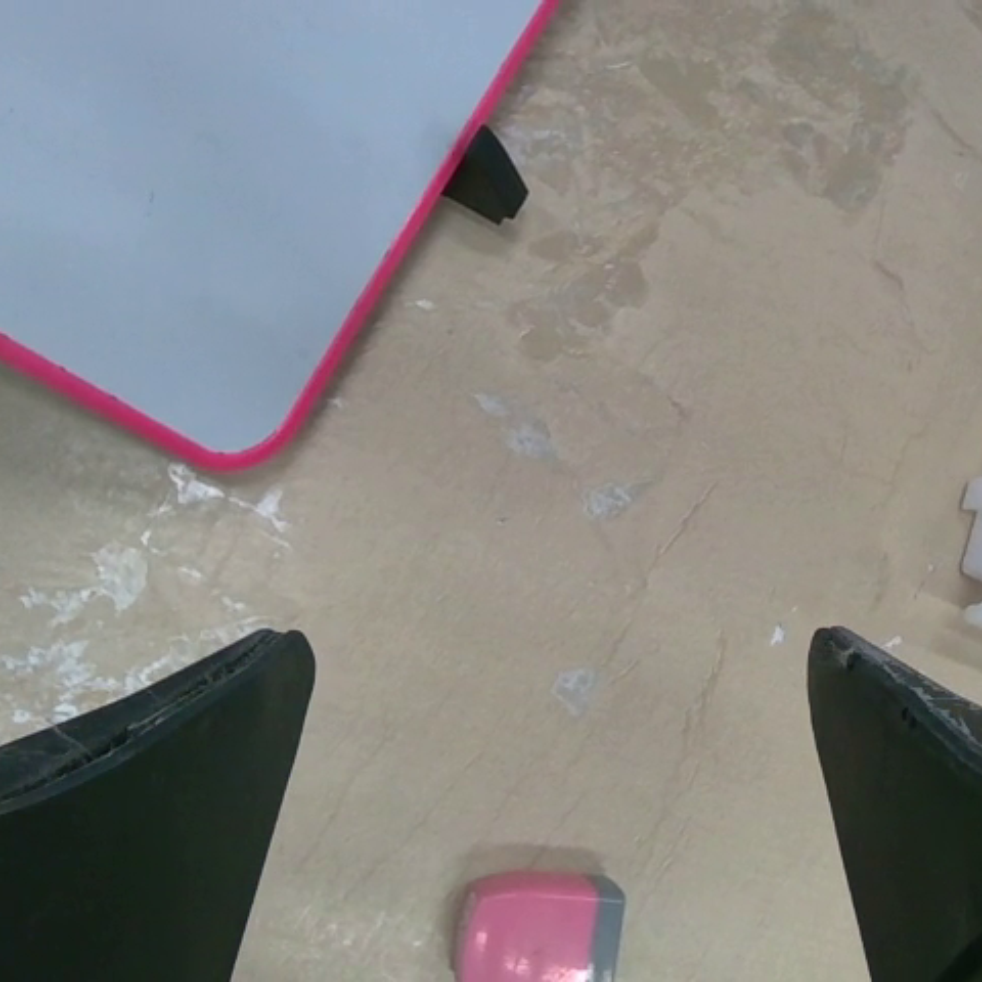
Query: Is the gripper more to the left than the small pink-and-grey eraser block seen at (541, 933) is?
Result: no
Query: Give the along-axis distance from the fingertip plane to the small pink-and-grey eraser block seen at (541, 933). Answer in cm.
Result: 0.7
